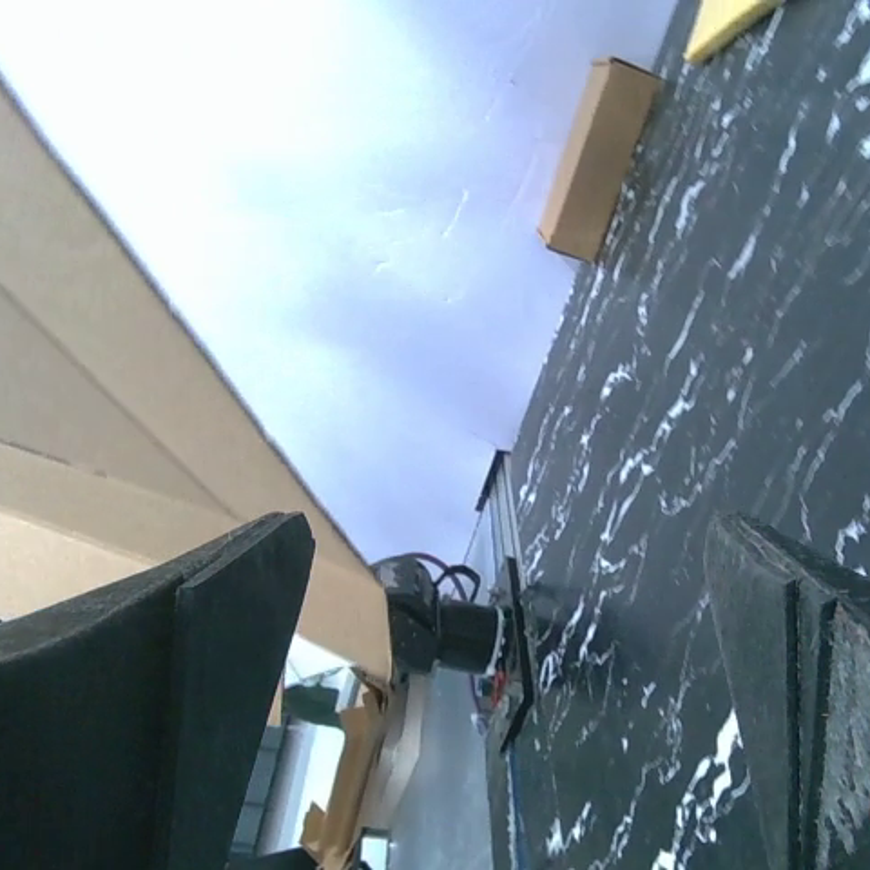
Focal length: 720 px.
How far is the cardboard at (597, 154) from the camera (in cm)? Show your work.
Physical size ≈ 17.9 cm
Opposite edges: (561, 253), (630, 65)
Size in the image = √((630 - 561)² + (253 - 65)²) = 200 px
Distance from the camera = focal length × physical size / size in the image = 720 × 17.9 / 200 = 64.4 cm
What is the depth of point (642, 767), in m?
0.363
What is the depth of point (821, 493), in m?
0.282
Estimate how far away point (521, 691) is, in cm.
57.1
